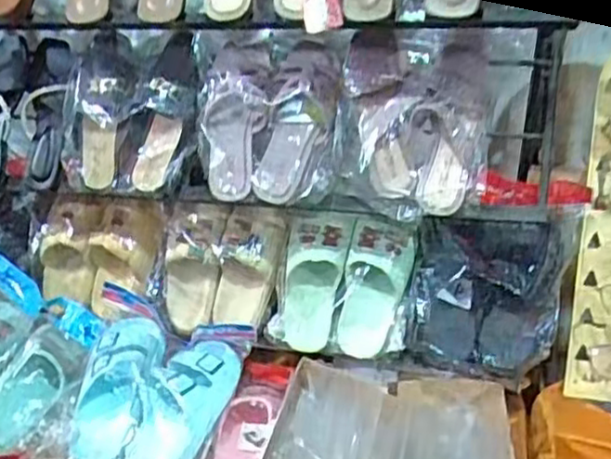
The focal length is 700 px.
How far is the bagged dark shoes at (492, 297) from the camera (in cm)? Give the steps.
Opposite edges: (480, 220), (480, 375)
Real size ≈ 21.6 cm
Apparent size = 375 - 220 = 155 px
Depth = focal length * real size / apparent size = 700 * 21.6 / 155 = 97.5 cm
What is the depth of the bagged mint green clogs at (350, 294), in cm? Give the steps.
Opposite edges: (363, 214), (331, 352)
Real size ≈ 21.3 cm
Apparent size = sqrt((363 - 331)^2 + (352 - 214)^2) = 142 px
Depth = focal length * real size / apparent size = 700 * 21.3 / 142 = 105.0 cm
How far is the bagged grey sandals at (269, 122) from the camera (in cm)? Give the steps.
Opposite edges: (269, 44), (269, 204)
Real size ≈ 22.5 cm
Apparent size = 204 - 44 = 160 px
Depth = focal length * real size / apparent size = 700 * 22.5 / 160 = 98.4 cm
